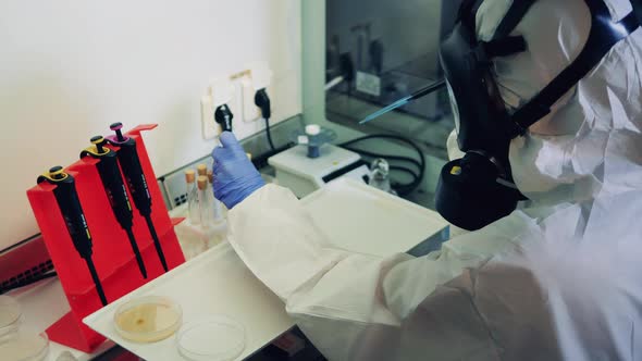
Q: Find the true width of the red pipette stand seen at (103, 246). No need to be exact. Don't use digits.
A: Twenty-one centimetres
Q: What is the true length of the black micropipette seen at (136, 182), not its size in pixels? No need to be exact. Don't use digits.
A: Twenty-two centimetres
Q: How long is the petri dish seen at (148, 319) in actual size? No need to be exact. Don't use digits.
A: Nine centimetres
Q: If I'm looking through this camera, how far away is the red pipette stand seen at (103, 246)? No need to be exact. Don't use digits.
A: One hundred twenty-seven centimetres
Q: Which is larger in absolute terms, the red pipette stand seen at (103, 246) or the small glass vial seen at (192, 198)?
A: The red pipette stand
